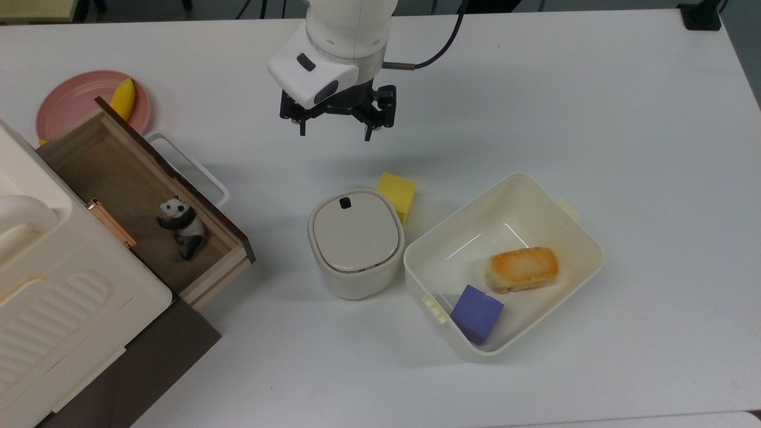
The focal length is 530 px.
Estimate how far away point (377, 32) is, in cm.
51.1
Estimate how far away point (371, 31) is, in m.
0.502
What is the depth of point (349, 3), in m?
0.459
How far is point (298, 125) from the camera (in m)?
0.718
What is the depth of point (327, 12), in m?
0.477
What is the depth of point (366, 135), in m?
0.733
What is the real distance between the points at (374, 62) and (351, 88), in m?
0.050
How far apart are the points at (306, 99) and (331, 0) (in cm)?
10.5
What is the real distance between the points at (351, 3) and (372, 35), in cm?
5.6
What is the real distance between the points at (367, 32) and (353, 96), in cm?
10.9
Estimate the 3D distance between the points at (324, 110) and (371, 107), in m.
0.072
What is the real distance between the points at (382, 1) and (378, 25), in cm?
3.3
